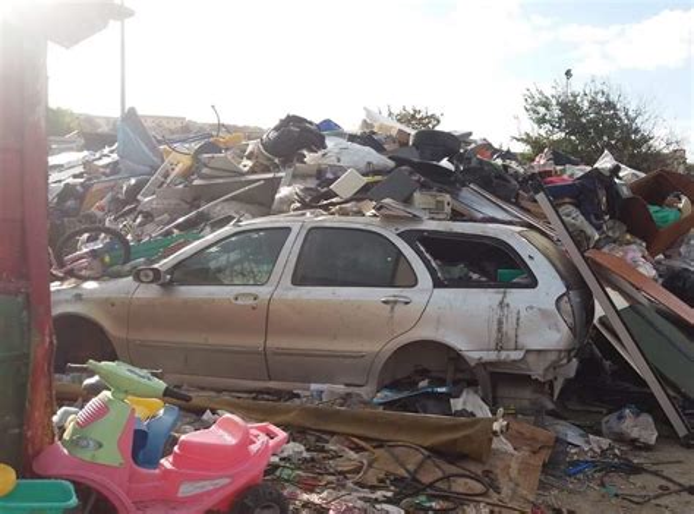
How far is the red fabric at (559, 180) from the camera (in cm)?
845.3
